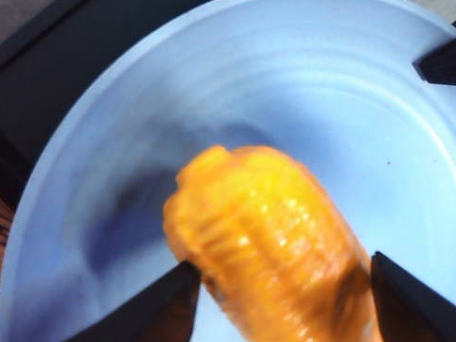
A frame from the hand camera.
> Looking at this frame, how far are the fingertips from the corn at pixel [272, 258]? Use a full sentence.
The gap between the jaw tips and the corn at pixel [272, 258] is about 1.3 cm.
